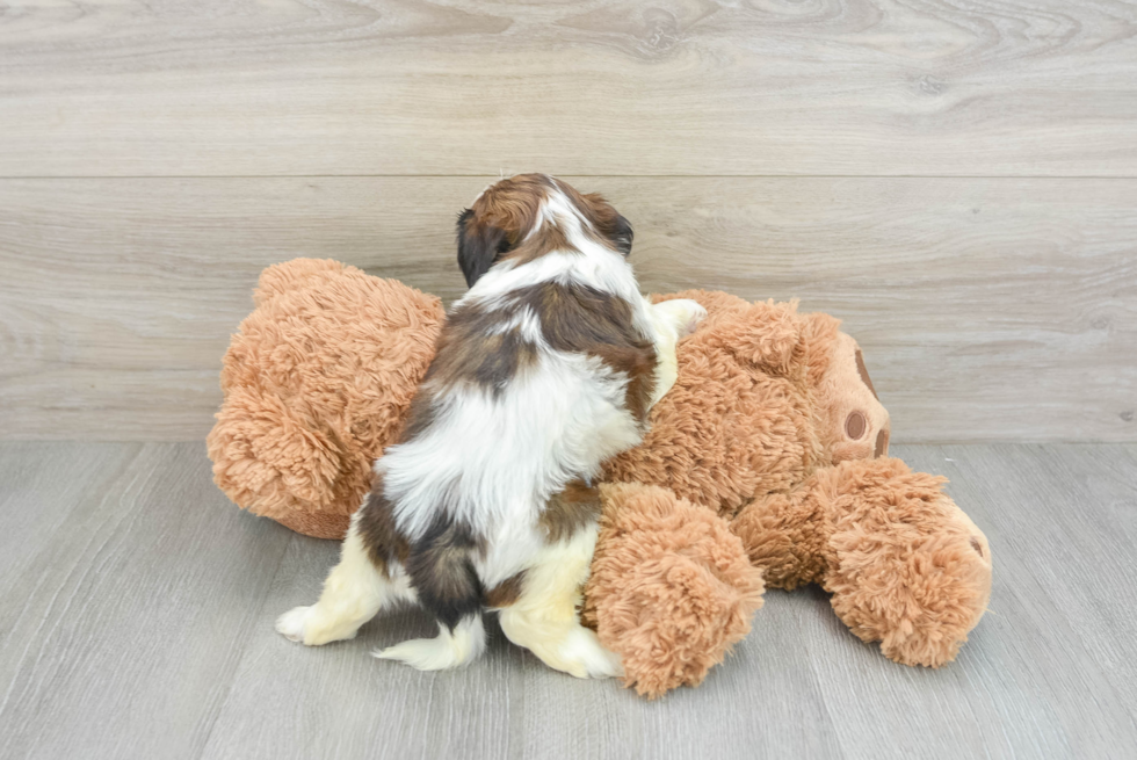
Which one is closer to the lens, the puppy located at (509, 439) or point (360, 424), in this image?
Answer: the puppy located at (509, 439)
What is the distance between the camera and the brown plush teddy bear located at (667, 497)?
Answer: approx. 616 millimeters
Which is farther away in this picture, point (1101, 375) or point (299, 16)?
Answer: point (1101, 375)
How much distance separates the camera from point (874, 168)?
Answer: approx. 712 millimeters
Could you work out the distance between the puppy located at (509, 439) and the brown plush teddy bear located at (667, 497)?
Answer: approx. 110 millimeters
Estimate, in the real 3D scene, the distance from point (1101, 375) to point (874, 168).
Answer: approx. 234 millimeters
What's the length of the vector from point (299, 16) to point (360, 424)?
Answer: approx. 243 millimeters
